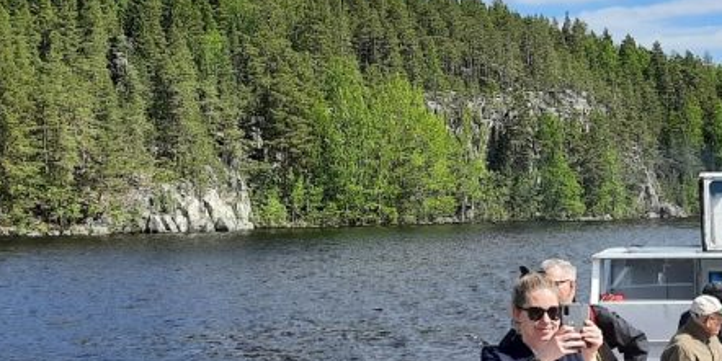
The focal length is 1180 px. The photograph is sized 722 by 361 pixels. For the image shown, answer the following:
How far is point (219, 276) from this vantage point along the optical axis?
193 ft

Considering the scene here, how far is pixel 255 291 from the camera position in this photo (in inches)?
2009

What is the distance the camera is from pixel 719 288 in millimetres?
10928

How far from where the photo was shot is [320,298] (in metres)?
47.6

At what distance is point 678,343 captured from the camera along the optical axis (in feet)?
29.7

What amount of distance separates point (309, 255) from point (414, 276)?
18.8 meters

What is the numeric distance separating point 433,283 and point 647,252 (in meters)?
37.7

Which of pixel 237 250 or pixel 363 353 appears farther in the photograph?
pixel 237 250

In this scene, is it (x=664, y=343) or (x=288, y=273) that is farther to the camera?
(x=288, y=273)

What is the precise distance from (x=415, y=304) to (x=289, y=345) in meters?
10.3

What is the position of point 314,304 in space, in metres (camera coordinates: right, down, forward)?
(-1.67, 4.64, 45.20)

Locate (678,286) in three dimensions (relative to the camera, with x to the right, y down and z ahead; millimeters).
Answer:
(4121, 1392, 15077)

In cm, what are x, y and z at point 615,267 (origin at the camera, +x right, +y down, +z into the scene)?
(324, 112, 1492)

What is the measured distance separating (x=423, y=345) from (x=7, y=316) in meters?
16.9

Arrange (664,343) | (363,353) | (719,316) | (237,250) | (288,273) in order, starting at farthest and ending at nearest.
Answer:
1. (237,250)
2. (288,273)
3. (363,353)
4. (664,343)
5. (719,316)

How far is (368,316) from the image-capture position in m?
40.6

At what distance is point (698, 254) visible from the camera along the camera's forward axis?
14598 millimetres

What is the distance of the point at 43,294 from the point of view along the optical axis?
165 feet

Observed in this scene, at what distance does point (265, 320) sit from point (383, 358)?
10.1 m

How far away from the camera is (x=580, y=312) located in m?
12.8

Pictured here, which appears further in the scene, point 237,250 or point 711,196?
point 237,250

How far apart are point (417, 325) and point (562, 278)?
103ft

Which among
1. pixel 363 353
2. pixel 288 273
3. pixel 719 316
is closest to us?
pixel 719 316
